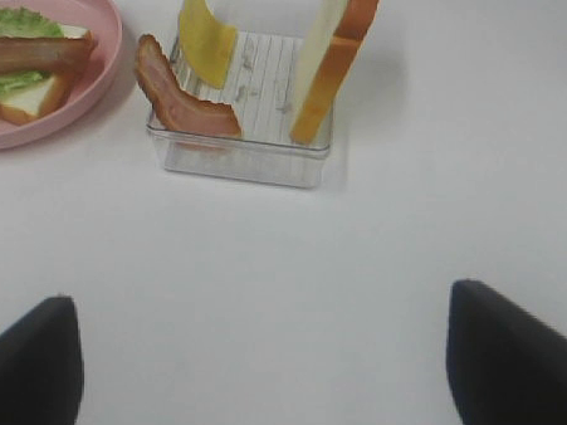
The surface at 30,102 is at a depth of 47.0 cm.
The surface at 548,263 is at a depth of 44.4 cm.
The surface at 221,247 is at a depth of 43.7 cm.
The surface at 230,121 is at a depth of 48.1 cm.
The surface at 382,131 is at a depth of 50.6 cm.
